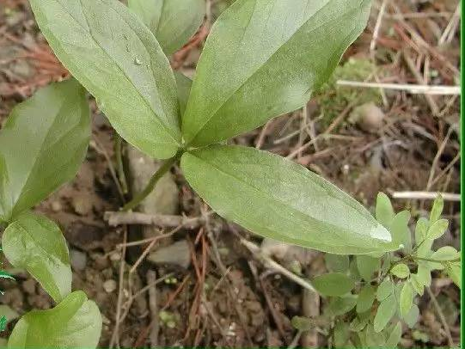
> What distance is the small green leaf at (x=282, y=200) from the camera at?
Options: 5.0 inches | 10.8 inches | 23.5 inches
10.8 inches
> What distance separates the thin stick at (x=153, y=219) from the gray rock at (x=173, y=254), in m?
0.017 metres
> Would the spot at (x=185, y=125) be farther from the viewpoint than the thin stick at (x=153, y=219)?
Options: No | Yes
No
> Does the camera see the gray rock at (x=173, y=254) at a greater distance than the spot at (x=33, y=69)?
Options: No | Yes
No
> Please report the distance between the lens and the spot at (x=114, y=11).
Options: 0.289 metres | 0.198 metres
0.289 metres
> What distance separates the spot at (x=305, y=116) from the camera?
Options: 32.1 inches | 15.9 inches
15.9 inches
